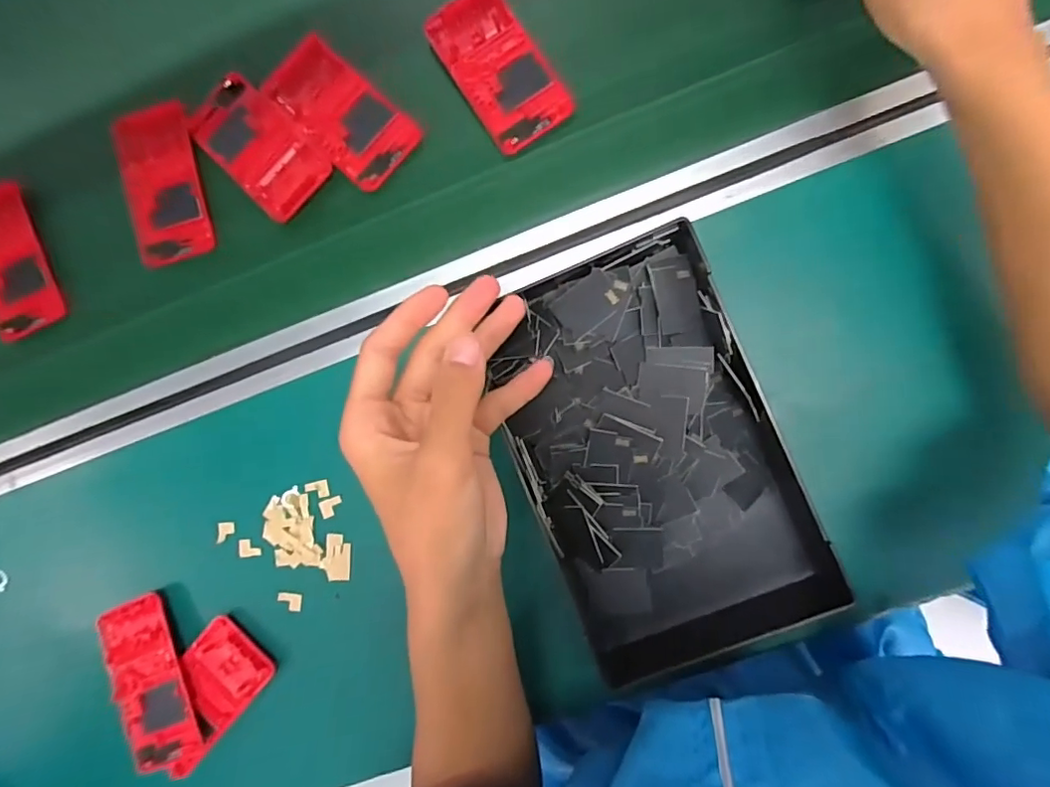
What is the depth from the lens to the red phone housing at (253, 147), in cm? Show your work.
Edges: (210, 93), (312, 196)
Real size parallel to the image plane ≈ 11.2 cm
Size in the image = √((312 − 210)² + (196 − 93)²) = 145 px
Focal length ≈ 550 px
Distance = focal length × real size ÷ size in the image = 550 × 11.2 ÷ 145 = 42.5 cm
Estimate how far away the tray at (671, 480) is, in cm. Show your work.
Edges: (568, 269), (735, 651)
Real size parallel to the image plane ≈ 27.7 cm
Size in the image = √((735 − 568)² + (651 − 269)²) = 417 px
Distance = focal length × real size ÷ size in the image = 550 × 27.7 ÷ 417 = 36.5 cm
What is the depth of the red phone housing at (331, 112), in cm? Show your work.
Edges: (283, 60), (400, 164)
Real size parallel to the image plane ≈ 12.0 cm
Size in the image = √((400 − 283)² + (164 − 60)²) = 157 px
Distance = focal length × real size ÷ size in the image = 550 × 12.0 ÷ 157 = 42.0 cm
